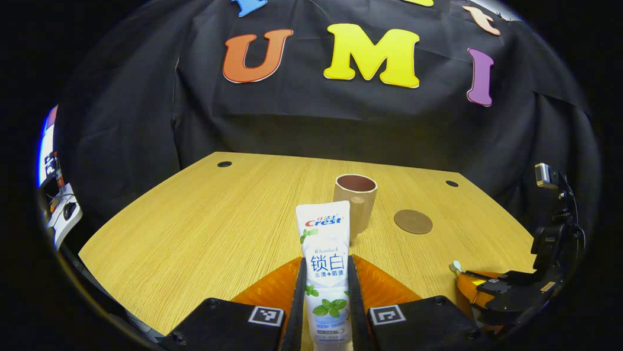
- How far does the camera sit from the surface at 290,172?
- 0.553 meters
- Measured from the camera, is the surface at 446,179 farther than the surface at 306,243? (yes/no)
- yes
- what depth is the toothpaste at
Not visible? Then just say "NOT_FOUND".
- 0.118 meters
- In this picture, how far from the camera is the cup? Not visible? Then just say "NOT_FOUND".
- 0.255 meters
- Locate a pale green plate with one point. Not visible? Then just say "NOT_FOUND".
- NOT_FOUND
